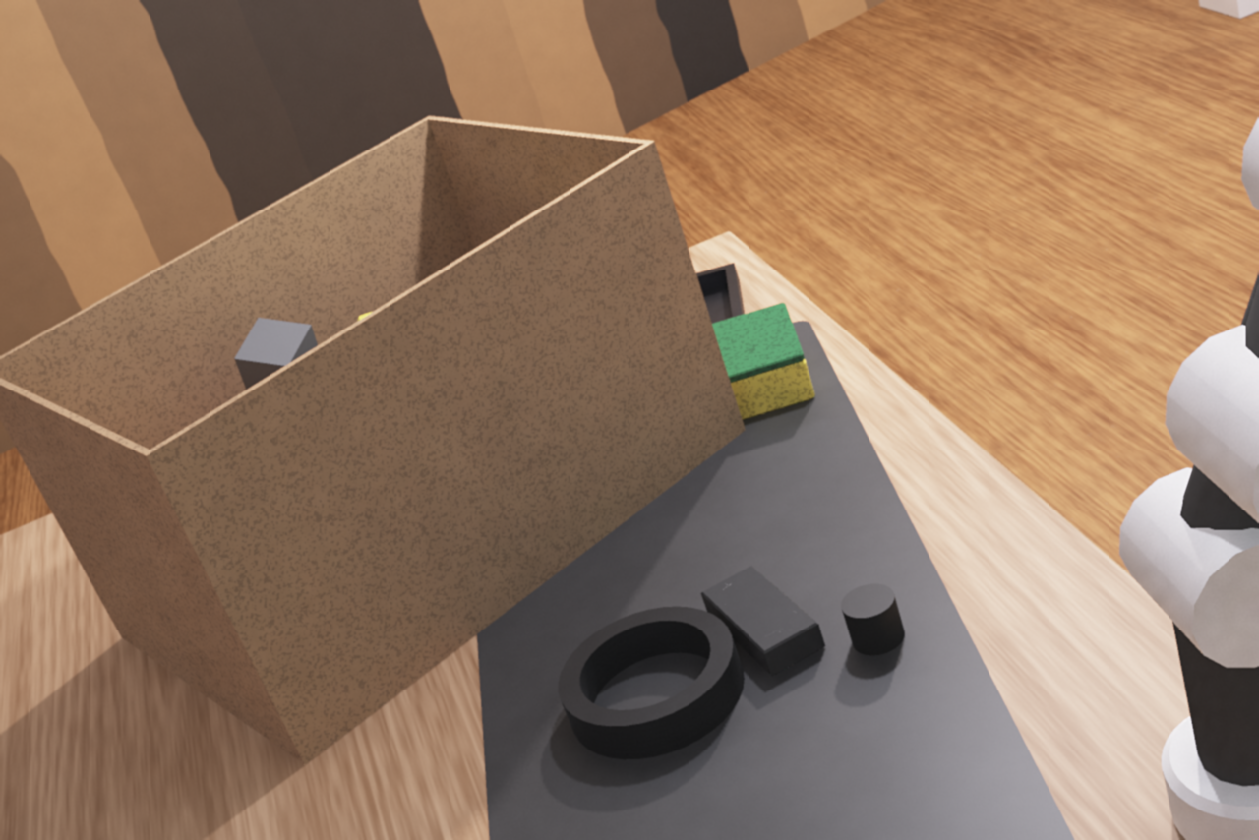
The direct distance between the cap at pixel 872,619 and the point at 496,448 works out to 10 inches.
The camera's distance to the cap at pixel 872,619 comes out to 36 inches.
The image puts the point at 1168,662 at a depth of 34 inches.
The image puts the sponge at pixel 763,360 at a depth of 47 inches.
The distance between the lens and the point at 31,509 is 126 inches.
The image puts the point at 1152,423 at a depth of 92 inches.
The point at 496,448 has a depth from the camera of 41 inches.
